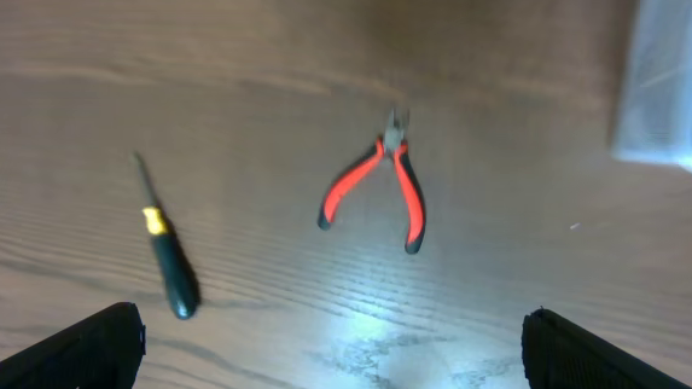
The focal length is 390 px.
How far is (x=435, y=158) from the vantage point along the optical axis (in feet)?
0.99

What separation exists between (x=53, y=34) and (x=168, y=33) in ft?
0.40

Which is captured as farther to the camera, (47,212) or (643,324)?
(47,212)

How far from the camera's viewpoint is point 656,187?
10.94 inches

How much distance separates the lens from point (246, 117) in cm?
32.5

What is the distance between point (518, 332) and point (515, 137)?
0.482ft

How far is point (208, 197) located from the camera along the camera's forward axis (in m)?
0.34

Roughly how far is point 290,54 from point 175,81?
106 millimetres

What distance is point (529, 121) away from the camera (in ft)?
0.95

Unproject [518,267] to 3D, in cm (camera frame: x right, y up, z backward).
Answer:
(12.9, -5.5, -29.7)

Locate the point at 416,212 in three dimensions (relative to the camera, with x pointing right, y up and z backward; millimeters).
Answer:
(52, -13, -295)

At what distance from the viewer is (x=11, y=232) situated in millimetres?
375

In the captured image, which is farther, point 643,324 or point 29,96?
point 29,96

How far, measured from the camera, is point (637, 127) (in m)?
0.28

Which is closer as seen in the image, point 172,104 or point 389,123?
point 389,123

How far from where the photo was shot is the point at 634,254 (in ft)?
0.93

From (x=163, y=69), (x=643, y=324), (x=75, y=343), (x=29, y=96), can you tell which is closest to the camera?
(x=75, y=343)

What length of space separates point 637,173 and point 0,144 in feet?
1.82

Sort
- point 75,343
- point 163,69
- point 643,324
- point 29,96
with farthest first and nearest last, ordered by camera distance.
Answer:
point 29,96
point 163,69
point 643,324
point 75,343

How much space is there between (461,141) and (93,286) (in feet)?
1.17

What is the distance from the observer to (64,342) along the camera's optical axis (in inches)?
2.76

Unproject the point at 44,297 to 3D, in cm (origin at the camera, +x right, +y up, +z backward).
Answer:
(-29.7, -10.1, -37.3)

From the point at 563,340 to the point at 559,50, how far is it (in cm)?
26.5
